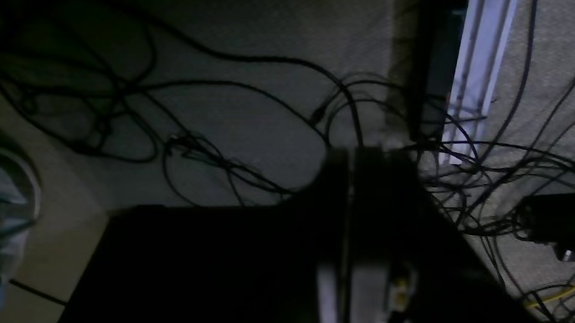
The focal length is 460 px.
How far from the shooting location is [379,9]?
0.580 metres

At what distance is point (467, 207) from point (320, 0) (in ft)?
1.387

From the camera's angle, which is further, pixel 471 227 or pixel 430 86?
pixel 471 227

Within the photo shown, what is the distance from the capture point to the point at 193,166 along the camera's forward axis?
78.7 cm

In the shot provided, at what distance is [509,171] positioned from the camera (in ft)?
2.310

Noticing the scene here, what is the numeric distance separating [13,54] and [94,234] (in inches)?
14.23

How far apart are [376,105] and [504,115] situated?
0.632 ft

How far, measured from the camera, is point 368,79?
63.7cm

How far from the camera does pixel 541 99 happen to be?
623mm

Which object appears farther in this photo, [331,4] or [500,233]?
[500,233]

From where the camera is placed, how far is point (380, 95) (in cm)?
64.7

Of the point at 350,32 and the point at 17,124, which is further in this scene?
the point at 17,124

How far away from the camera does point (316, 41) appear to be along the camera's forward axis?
24.39 inches

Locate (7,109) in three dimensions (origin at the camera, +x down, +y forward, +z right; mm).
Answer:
(-76, 781, -422)

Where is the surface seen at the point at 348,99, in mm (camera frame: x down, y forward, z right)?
(-88, 660, 90)

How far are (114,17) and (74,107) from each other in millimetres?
176

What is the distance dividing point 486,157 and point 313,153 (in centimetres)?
27.7

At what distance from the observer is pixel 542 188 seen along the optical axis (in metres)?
0.713

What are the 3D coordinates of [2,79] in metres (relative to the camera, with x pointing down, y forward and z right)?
(-0.115, 0.747, -0.408)

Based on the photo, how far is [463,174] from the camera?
71.9cm

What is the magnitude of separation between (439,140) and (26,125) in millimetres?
642
